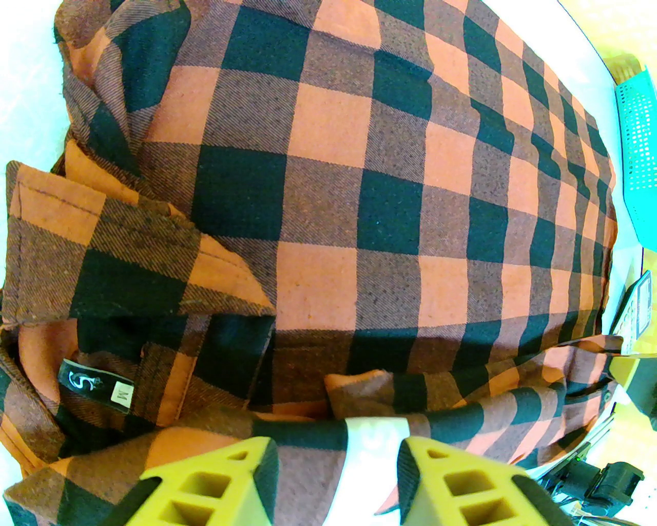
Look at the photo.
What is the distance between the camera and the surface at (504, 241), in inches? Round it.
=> around 9 inches
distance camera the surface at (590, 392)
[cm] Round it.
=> around 26 centimeters
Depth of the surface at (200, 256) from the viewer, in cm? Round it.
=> around 12 centimeters
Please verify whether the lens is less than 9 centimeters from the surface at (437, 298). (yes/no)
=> no
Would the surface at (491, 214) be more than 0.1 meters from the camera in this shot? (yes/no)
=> yes
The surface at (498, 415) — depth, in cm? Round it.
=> around 18 centimeters
